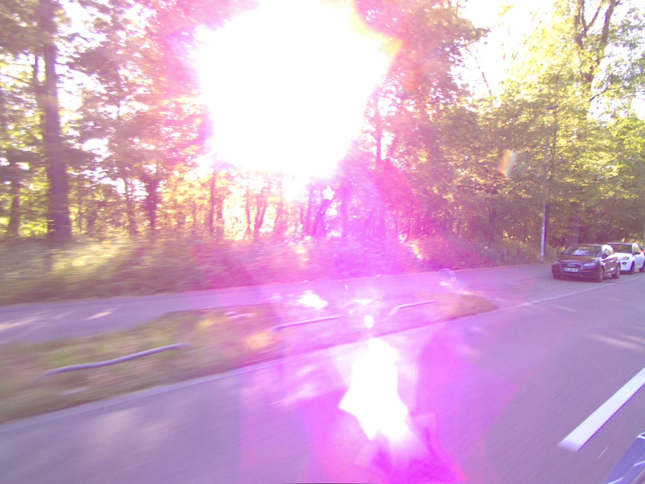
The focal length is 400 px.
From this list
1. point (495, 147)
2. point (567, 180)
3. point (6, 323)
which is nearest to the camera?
point (6, 323)

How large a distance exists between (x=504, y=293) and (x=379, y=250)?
5503 millimetres

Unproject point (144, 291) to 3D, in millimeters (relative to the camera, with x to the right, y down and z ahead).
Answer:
(-3922, 1043, 8911)

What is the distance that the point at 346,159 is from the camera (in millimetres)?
13490

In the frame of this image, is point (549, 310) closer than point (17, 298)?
No

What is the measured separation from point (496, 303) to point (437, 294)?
4.42 feet

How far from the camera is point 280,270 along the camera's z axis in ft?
37.2

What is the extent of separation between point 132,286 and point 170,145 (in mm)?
8970

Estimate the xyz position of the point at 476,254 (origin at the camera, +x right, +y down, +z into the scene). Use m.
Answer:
(7.30, 0.55, 18.83)

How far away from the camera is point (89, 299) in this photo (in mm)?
7989

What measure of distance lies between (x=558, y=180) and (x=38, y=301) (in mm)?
23607

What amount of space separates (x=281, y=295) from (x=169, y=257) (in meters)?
2.66

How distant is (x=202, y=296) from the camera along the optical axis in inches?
349

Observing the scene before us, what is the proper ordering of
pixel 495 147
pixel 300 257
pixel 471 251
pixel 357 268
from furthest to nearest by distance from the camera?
pixel 495 147 > pixel 471 251 > pixel 357 268 > pixel 300 257

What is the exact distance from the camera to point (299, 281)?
11.4 m

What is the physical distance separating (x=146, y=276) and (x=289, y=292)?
325cm

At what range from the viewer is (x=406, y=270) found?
14.8 meters

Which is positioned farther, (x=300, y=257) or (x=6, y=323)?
(x=300, y=257)

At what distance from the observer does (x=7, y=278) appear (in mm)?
7842

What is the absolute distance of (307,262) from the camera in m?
12.6

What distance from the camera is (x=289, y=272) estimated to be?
11.7 meters

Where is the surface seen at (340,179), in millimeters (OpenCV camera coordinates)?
(540, -1835, 12204)

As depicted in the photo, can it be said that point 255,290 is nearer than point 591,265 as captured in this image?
Yes
